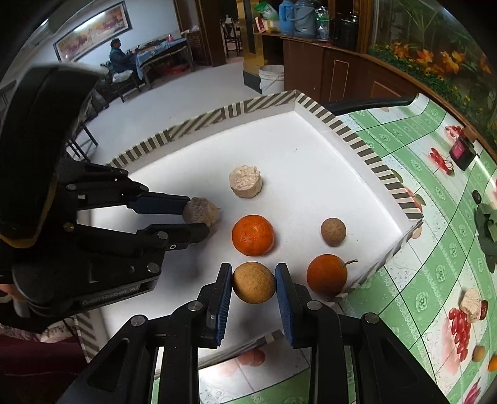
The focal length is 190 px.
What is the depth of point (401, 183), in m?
0.141
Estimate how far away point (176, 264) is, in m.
0.158
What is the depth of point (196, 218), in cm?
15.5
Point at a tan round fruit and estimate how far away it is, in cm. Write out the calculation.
Position in the image: (254, 282)
Edges: (254, 261), (254, 304)
Size in the image = 304 - 261 = 43 px
Physical size ≈ 2.6 cm
Distance from the camera = focal length · physical size / size in the image = 190 · 2.6 / 43 = 11.5 cm
